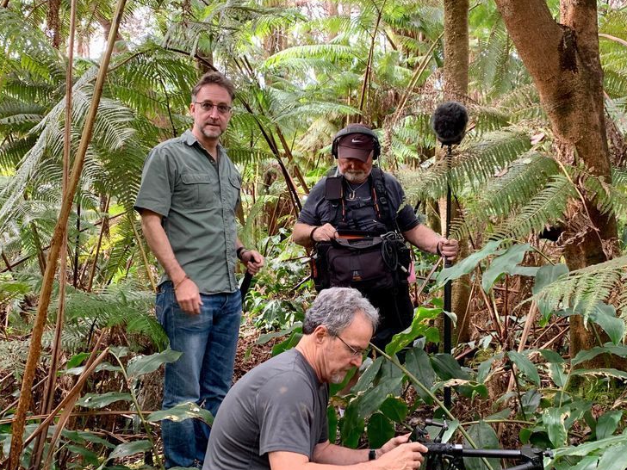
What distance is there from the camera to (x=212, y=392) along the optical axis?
320cm

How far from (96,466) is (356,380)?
131 centimetres

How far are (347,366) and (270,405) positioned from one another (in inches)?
11.3

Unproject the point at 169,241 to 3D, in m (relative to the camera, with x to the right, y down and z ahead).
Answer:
(-0.63, 0.03, 2.95)

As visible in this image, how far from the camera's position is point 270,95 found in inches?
158

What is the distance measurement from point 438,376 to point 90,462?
1.60 meters

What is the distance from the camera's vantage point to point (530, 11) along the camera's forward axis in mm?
2286

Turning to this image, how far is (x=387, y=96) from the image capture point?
6920 mm

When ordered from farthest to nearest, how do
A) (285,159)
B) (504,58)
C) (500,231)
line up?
(285,159) → (504,58) → (500,231)

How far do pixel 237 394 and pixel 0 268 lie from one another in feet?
13.2

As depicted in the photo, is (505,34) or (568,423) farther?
(505,34)

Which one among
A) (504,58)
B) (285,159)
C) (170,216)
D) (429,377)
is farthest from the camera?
(285,159)

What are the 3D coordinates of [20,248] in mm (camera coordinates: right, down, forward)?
(-1757, 82, 4075)

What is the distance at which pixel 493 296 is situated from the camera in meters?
3.71

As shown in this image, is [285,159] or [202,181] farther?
[285,159]

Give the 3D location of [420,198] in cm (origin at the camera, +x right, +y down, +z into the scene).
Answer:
(45, -15, 278)

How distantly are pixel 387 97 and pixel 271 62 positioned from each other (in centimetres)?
162

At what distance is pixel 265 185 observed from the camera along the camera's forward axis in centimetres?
789

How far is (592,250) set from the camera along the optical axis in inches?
91.9

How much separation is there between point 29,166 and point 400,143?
4464 millimetres

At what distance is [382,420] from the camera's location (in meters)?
2.58

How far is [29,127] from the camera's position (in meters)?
3.36

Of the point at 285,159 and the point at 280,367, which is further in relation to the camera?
the point at 285,159
